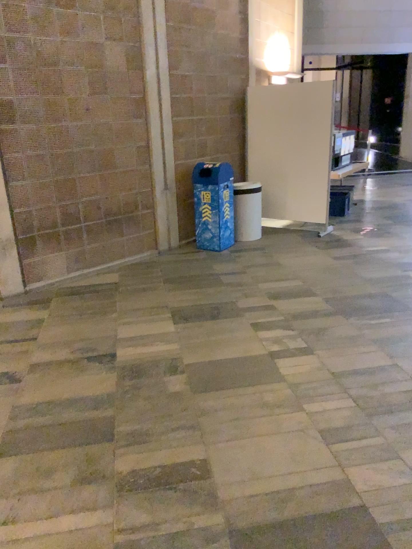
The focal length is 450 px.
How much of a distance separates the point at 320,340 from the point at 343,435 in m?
1.04

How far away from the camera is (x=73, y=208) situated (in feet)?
15.4

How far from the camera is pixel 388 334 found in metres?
3.34

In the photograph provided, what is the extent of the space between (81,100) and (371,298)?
3353mm

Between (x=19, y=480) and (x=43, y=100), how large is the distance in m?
3.37

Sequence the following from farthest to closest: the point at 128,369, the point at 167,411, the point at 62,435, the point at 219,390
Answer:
the point at 128,369 > the point at 219,390 > the point at 167,411 > the point at 62,435

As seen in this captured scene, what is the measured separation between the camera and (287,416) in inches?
99.1

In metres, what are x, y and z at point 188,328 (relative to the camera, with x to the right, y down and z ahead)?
(-0.13, 0.47, 3.61)

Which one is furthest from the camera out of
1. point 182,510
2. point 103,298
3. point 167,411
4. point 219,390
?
point 103,298

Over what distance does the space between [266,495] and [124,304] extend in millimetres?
2431

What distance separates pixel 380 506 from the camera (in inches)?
75.6

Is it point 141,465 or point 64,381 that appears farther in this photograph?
point 64,381

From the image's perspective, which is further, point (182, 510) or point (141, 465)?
point (141, 465)

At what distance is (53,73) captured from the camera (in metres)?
4.26

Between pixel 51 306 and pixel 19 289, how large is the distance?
53 centimetres

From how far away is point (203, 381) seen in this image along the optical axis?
9.45 ft

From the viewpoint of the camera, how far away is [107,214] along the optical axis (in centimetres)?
498

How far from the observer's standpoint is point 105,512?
1937 millimetres

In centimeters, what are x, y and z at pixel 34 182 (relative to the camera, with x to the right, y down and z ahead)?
(-163, -82, 434)

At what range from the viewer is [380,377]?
2.82 metres

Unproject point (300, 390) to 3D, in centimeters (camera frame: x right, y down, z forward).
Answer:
(58, 74, 274)

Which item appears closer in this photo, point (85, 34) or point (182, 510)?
point (182, 510)

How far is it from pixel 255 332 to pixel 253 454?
1343mm
